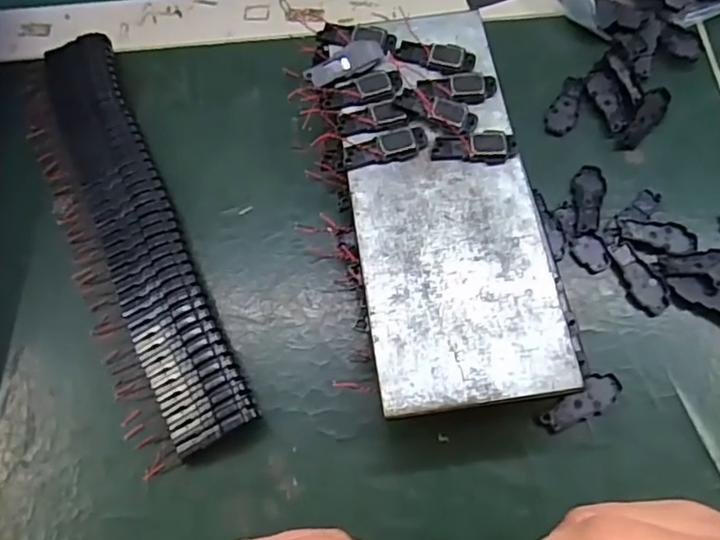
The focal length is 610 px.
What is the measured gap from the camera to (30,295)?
11.94 inches

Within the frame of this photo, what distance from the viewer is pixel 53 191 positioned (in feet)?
1.07

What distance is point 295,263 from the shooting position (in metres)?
0.31

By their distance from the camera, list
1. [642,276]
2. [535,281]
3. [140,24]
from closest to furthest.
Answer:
1. [535,281]
2. [642,276]
3. [140,24]

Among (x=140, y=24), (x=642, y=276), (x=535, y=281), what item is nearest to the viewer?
(x=535, y=281)

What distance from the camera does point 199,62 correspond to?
35.3 centimetres

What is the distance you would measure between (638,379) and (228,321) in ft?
0.63

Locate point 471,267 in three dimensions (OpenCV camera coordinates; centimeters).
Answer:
(4.8, -0.1, 25.9)

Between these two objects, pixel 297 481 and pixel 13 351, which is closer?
pixel 297 481

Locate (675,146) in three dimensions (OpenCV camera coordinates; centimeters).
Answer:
(16.8, -6.6, 32.2)

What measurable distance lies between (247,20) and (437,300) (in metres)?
0.22

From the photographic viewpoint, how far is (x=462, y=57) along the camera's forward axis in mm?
298

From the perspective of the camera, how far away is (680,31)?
0.34 metres

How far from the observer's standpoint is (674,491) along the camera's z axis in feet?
0.85

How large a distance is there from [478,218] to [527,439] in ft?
0.33

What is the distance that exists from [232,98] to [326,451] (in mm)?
203

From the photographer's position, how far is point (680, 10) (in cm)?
35.4

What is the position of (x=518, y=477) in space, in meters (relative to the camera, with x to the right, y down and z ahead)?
(0.068, 0.089, 0.262)

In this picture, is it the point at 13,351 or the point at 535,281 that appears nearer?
the point at 535,281

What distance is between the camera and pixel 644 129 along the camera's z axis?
0.33 metres

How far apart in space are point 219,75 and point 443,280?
0.19 metres

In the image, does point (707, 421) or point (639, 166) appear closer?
point (707, 421)

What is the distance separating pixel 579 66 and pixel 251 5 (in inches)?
7.84
